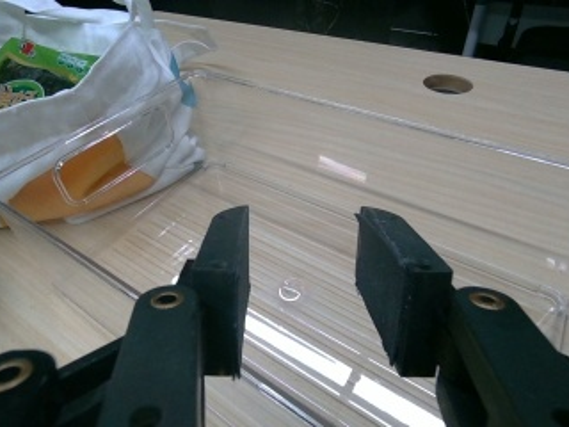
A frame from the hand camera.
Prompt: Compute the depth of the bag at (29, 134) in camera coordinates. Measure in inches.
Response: About 8.1 inches

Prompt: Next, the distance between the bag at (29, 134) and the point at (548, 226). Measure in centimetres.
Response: About 31.8 centimetres

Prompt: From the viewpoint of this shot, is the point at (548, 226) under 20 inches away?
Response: Yes

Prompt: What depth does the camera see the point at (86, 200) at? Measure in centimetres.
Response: About 25.8 centimetres

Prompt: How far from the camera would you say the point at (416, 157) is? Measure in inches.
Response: About 12.4 inches

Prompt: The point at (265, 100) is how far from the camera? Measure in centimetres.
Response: About 40.1 centimetres

